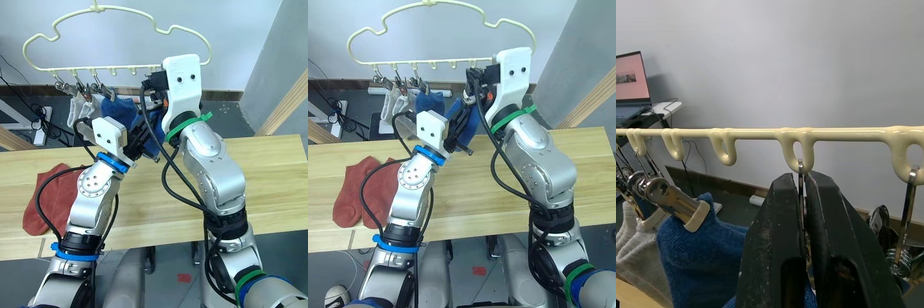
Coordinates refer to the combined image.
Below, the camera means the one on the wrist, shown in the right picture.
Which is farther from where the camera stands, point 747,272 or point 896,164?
point 896,164

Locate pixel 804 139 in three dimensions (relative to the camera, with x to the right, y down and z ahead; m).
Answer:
(0.015, -0.006, 0.106)

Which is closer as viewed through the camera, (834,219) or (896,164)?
(834,219)

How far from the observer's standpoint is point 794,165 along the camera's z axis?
0.11 metres

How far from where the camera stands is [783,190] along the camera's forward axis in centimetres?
8.0

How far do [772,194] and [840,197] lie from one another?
21 millimetres

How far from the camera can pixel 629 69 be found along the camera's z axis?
104.6cm

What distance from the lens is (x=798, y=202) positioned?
7.5cm

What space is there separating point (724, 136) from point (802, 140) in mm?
38

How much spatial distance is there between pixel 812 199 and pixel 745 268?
3.2 centimetres

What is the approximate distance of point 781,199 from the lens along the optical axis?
0.247 feet

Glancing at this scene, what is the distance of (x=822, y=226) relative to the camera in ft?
0.22

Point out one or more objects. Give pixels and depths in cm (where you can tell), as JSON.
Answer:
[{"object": "pale-yellow clip hanger", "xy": [854, 134]}, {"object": "laptop", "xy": [626, 79], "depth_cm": 107.3}]

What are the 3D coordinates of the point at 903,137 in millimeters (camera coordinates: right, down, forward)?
(47, -6, 85)

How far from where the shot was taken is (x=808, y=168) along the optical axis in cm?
10.3

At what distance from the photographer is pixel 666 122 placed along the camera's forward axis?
0.96 meters
